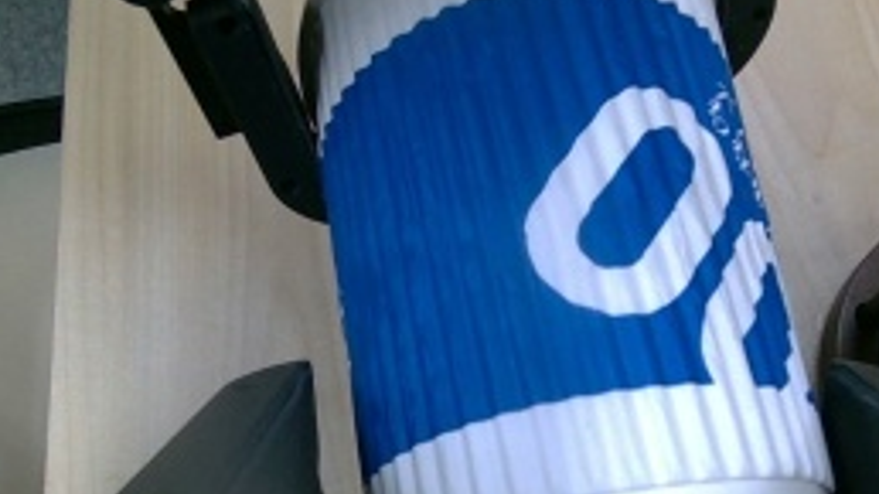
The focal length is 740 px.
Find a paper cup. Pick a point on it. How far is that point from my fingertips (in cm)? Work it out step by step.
Where the fingertips would meet: at (557, 403), depth ~ 11.2 cm
Paper cup: at (594, 454), depth ~ 7.5 cm
Ahead = object depth - fingertip depth = 7.5 - 11.2 = -3.7 cm
Right of the fingertips ~ 0.1 cm
Down from the fingertips ~ 0.3 cm
Distance = sqrt(ahead**2 + right**2 + down**2) = sqrt((-3.7)**2 + 0.1**2 + 0.3**2) = 3.7 cm
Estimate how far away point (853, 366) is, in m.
0.091
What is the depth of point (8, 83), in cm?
99.9
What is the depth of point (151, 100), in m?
0.243
